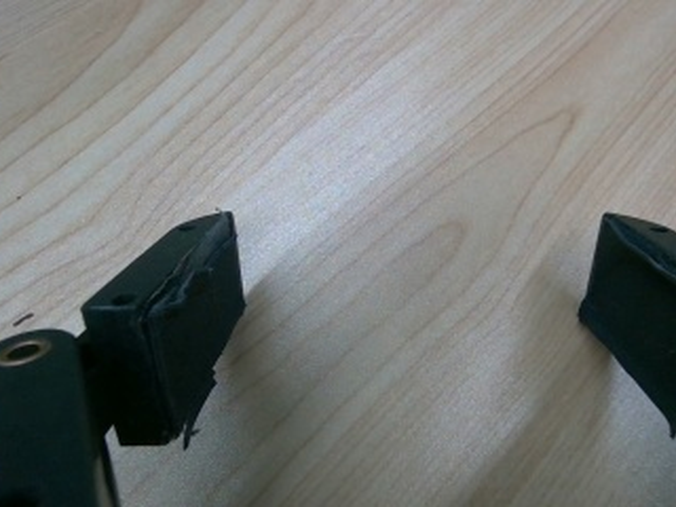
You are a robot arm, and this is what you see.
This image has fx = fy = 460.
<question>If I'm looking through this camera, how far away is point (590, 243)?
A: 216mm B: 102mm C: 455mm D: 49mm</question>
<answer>B</answer>
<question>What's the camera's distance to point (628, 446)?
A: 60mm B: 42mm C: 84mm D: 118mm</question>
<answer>C</answer>
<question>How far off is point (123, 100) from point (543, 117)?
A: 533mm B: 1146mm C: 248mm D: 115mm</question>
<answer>D</answer>
